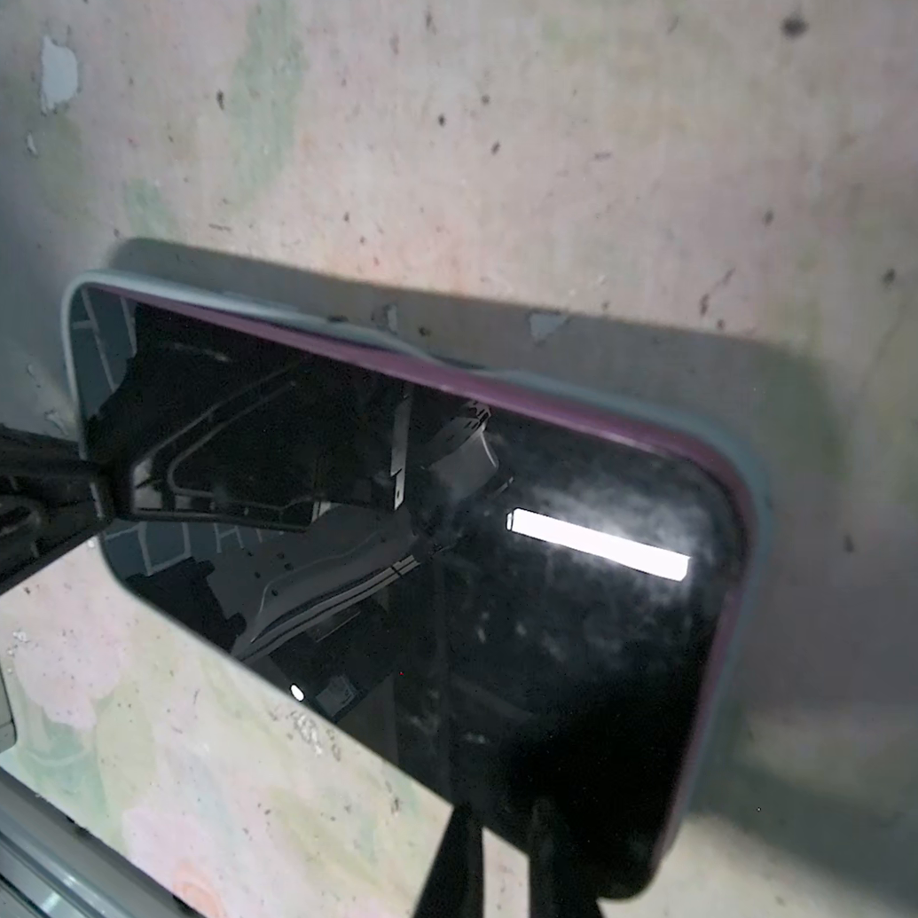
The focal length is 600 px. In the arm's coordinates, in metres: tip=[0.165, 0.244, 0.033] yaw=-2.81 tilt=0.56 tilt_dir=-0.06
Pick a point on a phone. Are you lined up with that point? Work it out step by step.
Phone: pixel (462, 579)
Going straight down, the gripper lands at: (523, 788)
Offset right in the image ≈ -0.012 m
Offset up in the image ≈ 0.034 m
Image right, in the arm's axes = (cos(yaw), sin(yaw)) = (cos(-2.81), sin(-2.81)) = (-0.946, -0.326)
Image up, in the arm's axes = (-sin(yaw), cos(yaw)) = (0.326, -0.946)
Move = offset right · image right + offset up · image up = -0.012 · (-0.946, -0.326) + 0.034 · (0.326, -0.946) = (0.022, -0.028) m
New position = tip + move = (0.165, 0.244) + (0.022, -0.028) = (0.187, 0.216) m
Distance to move = √(0.022² + (-0.028)²) = 0.036 m
Lined up (within 0.02 m)? 0.036 ≥ 0.02, so no
